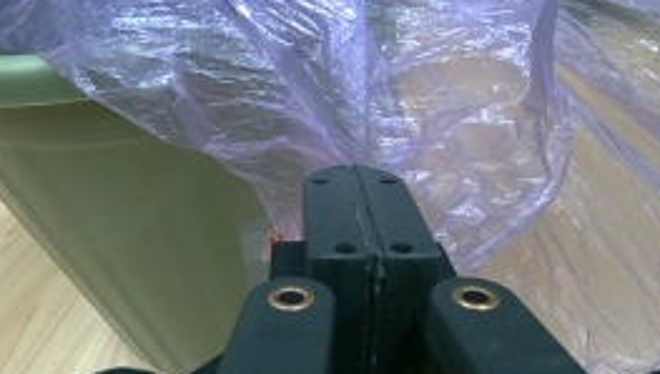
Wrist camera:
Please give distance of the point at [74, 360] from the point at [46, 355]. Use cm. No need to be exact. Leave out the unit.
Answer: 2
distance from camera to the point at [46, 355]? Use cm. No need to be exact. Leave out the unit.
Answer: 29
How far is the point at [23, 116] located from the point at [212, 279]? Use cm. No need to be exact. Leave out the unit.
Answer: 9
